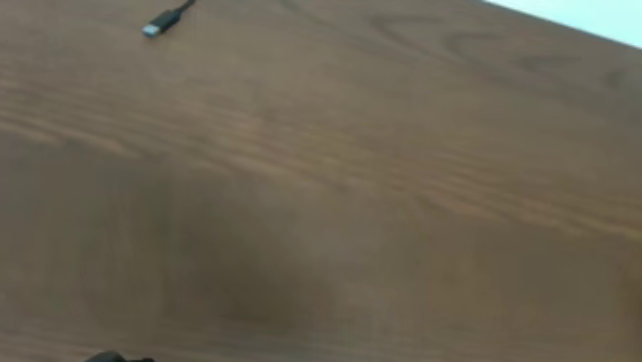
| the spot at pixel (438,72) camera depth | 0.692 m |
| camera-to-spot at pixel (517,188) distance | 0.625 m |
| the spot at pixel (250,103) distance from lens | 0.602 m |
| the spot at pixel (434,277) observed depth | 0.540 m |
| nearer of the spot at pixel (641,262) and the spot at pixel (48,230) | The spot at pixel (48,230) |
